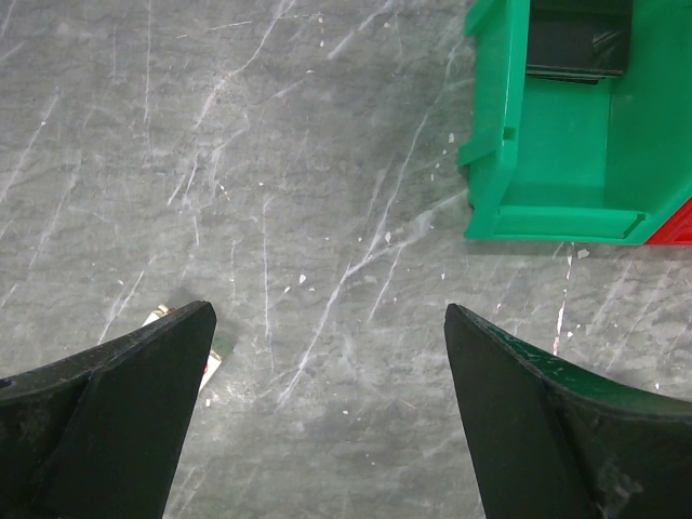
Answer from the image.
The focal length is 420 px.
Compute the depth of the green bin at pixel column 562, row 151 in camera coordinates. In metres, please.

Roughly 0.303 metres.

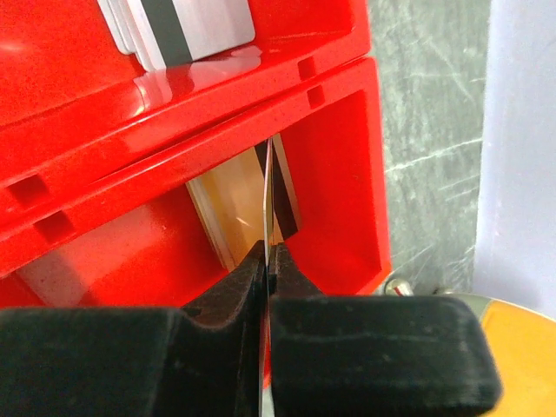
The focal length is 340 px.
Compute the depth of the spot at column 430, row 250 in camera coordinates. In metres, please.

Roughly 0.392 metres.

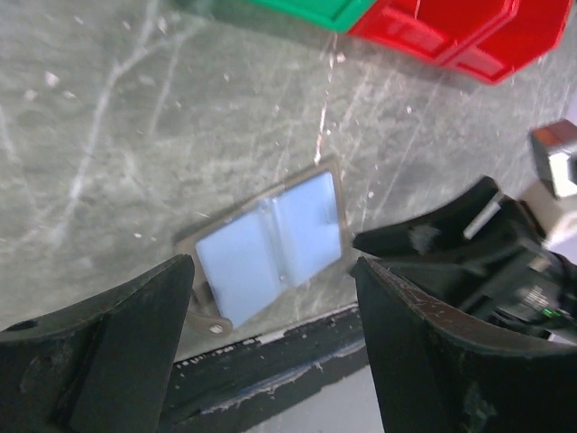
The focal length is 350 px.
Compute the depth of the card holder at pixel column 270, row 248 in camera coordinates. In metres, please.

Roughly 0.297 metres.

